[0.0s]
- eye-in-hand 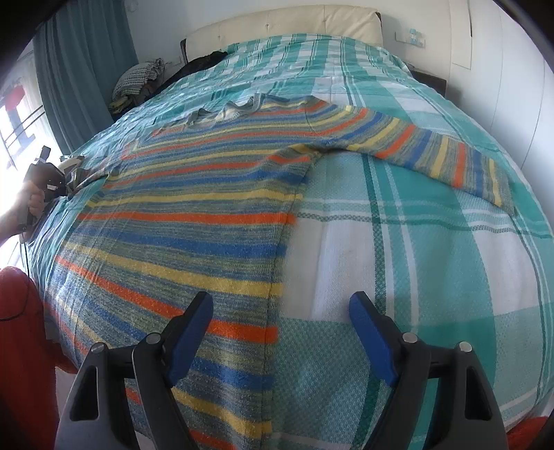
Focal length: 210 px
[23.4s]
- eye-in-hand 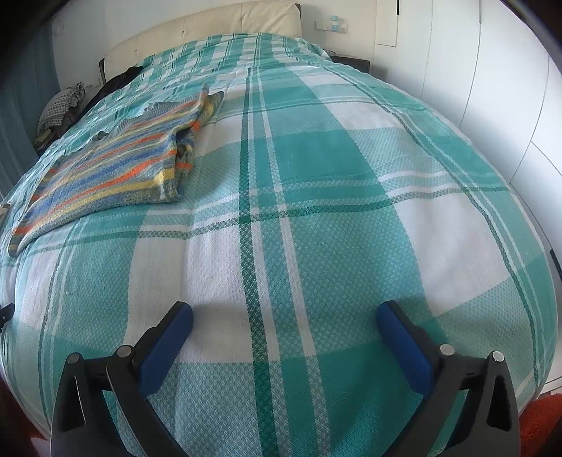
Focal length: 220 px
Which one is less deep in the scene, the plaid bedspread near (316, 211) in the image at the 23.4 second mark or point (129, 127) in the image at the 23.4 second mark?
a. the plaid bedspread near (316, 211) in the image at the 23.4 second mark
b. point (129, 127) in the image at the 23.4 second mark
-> a. the plaid bedspread near (316, 211) in the image at the 23.4 second mark
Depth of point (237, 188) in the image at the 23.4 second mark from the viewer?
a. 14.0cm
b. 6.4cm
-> a. 14.0cm
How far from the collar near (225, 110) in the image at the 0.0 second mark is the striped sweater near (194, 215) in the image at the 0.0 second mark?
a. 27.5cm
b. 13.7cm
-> a. 27.5cm
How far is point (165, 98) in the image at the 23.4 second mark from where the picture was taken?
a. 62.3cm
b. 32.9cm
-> b. 32.9cm
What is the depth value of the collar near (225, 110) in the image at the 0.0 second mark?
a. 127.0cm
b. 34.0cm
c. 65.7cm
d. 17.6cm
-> b. 34.0cm
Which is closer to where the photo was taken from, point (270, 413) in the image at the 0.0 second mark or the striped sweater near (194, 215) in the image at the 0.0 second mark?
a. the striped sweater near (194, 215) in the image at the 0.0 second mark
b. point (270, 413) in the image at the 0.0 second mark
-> b. point (270, 413) in the image at the 0.0 second mark
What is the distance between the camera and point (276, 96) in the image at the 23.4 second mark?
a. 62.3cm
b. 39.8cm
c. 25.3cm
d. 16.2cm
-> c. 25.3cm
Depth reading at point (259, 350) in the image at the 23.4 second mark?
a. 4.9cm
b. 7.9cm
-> b. 7.9cm
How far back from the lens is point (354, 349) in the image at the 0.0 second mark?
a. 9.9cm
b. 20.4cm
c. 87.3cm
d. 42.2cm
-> a. 9.9cm
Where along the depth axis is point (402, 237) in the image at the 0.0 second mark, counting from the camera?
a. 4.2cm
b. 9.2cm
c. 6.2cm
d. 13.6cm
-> d. 13.6cm
